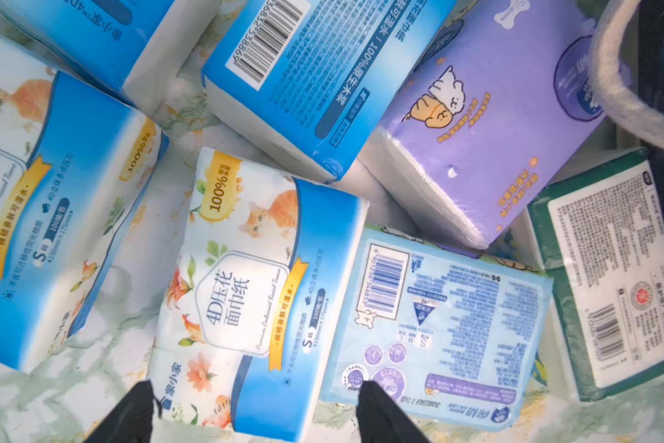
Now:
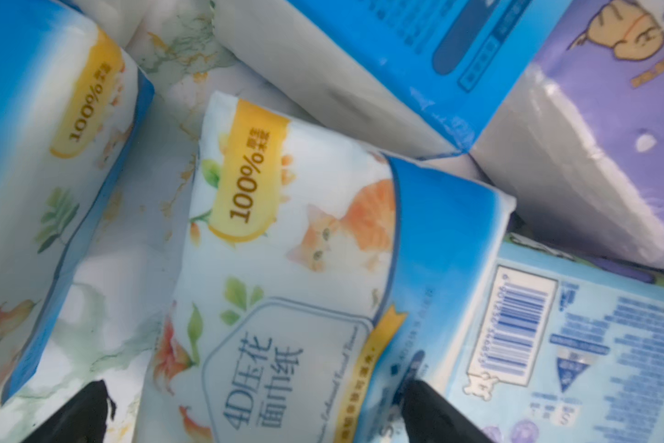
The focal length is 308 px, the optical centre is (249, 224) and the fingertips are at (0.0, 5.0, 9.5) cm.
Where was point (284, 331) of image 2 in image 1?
[239, 269]
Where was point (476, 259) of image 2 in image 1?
[347, 233]
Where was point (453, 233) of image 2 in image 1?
[332, 219]
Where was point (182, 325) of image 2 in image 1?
[184, 268]
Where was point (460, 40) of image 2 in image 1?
[328, 121]
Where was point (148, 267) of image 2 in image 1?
[160, 254]
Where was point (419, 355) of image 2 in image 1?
[321, 292]
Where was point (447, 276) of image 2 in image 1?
[331, 242]
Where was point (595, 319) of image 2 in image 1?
[435, 278]
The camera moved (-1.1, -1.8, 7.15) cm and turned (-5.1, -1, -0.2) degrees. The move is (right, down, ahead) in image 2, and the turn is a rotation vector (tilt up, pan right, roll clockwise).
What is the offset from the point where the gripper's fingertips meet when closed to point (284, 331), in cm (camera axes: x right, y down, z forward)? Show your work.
Same point in image 1: (239, 269)
Lens distortion: small
With the camera's turn undone = (239, 269) rotated by (5.1, 1, 0.2) degrees = (244, 241)
Shift in y = 241 - 331 = -90 px
Pixels from centre = 241 - 224 = 17 px
Depth = (focal length * move down - pixels from centre * move ahead) / shift = (308 * (-1.8) - 17 * 7.15) / (-90) = (-554.4 - 121.55) / (-90) = -675.95 / (-90) = 7.5 cm
Right of the camera ≈ 0.9 cm
Down from the camera ≈ 2.4 cm
Offset = (right, down, depth) - fingertips = (0.9, 2.4, 7.5) - (0.0, 5.0, 9.5) = (0.9, -2.6, -2.0) cm
Between the fingers? no
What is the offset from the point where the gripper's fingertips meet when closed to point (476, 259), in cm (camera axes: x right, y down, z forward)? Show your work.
Same point in image 1: (347, 233)
Lens distortion: small
With the camera's turn undone = (347, 233) rotated by (5.1, 1, 0.2) degrees = (353, 206)
Shift in x = 353 - 476 = -123 px
Pixels from centre = 353 - 249 = 104 px
Depth = (focal length * move right - pixels from centre * move ahead) / shift = (308 * (-1.1) - 104 * 7.15) / (-123) = (-338.8 - 743.6) / (-123) = -1082.4 / (-123) = 8.8 cm
Right of the camera = (x - centre x) * depth / focal length = (476 - 249) * 8.8 / 308 = 6.5 cm
Down from the camera = (y - centre y) * depth / focal length = (259 - 224) * 8.8 / 308 = 1.0 cm
Offset = (right, down, depth) - fingertips = (6.5, 1.0, 8.8) - (0.0, 5.0, 9.5) = (6.5, -4.0, -0.7) cm
Between the fingers? no
